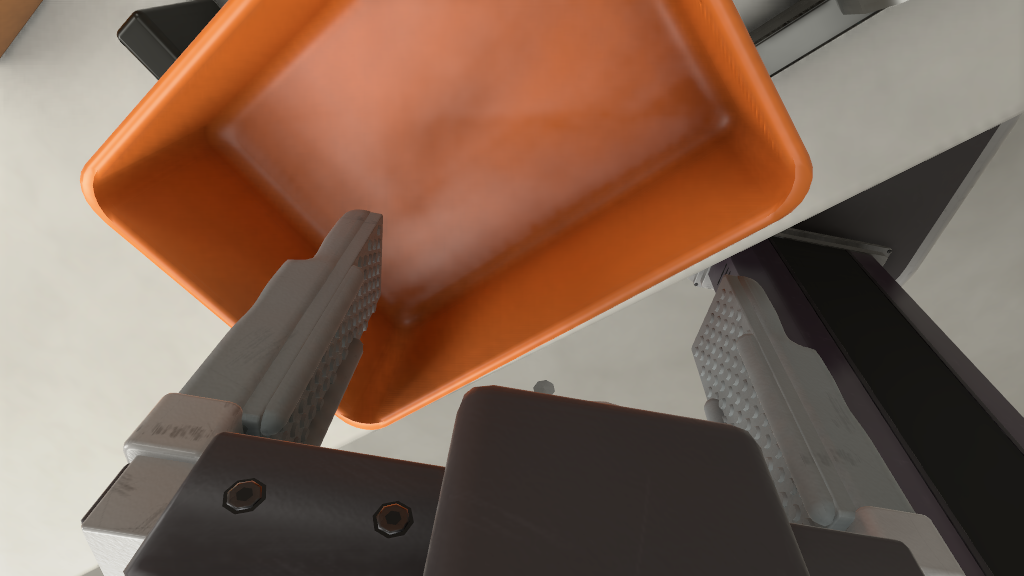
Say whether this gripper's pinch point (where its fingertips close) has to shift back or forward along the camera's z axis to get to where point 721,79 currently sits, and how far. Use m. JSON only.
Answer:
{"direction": "back", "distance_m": 0.019}

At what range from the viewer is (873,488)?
0.09 metres

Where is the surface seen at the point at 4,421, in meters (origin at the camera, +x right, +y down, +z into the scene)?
(-0.379, 0.100, 0.407)

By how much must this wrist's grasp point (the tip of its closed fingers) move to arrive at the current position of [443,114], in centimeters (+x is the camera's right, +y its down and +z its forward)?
(-3.0, -5.0, 0.3)

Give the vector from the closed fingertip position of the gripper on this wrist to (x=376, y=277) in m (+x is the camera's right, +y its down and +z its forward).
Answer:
(-0.048, -0.002, -0.004)

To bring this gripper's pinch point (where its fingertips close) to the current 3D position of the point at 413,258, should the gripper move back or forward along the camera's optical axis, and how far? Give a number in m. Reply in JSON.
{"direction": "forward", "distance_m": 0.031}

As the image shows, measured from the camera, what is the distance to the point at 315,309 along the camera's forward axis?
11.1 cm

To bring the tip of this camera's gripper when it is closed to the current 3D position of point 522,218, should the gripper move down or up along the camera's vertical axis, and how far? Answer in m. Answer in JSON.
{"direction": "up", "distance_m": 0.022}

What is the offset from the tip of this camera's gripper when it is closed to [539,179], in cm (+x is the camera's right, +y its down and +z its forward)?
(-0.1, -3.3, 1.1)

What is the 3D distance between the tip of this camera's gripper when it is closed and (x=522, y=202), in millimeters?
32

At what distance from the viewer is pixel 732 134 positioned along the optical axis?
0.492ft

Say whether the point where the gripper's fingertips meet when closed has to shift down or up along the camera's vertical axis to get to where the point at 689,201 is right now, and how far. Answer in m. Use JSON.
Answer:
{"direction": "up", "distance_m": 0.021}

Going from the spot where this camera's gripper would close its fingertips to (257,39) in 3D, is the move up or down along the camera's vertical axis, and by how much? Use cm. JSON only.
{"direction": "up", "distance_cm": 5.6}

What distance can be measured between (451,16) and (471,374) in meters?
0.10

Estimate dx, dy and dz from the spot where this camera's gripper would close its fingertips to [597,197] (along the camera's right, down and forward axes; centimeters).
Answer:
(1.7, -2.7, 1.2)

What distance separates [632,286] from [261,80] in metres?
0.12

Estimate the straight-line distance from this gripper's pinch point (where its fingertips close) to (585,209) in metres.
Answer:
0.03

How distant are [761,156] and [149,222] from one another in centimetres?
15.2

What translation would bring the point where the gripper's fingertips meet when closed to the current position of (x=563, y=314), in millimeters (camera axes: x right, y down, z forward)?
(3, 8, -21)

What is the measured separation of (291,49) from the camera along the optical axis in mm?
154
